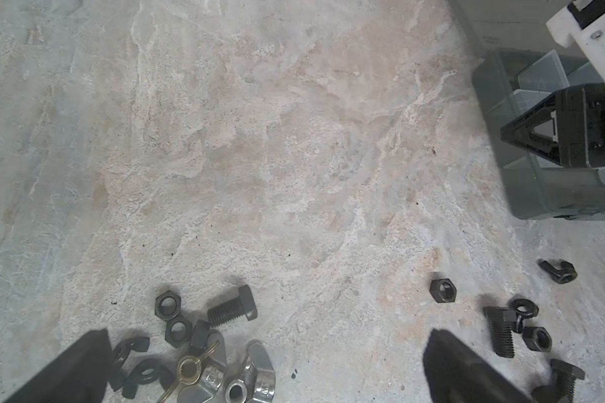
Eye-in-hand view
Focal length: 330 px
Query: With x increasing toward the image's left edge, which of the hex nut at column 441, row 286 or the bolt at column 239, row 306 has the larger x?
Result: the bolt
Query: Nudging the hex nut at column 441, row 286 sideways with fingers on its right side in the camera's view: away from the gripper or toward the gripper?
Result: toward the gripper
